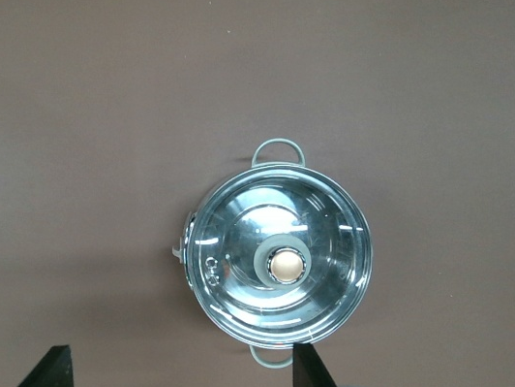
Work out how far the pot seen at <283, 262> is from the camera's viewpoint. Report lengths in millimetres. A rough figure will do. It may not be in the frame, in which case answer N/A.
435
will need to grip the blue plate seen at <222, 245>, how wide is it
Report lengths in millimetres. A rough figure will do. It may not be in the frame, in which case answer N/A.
N/A
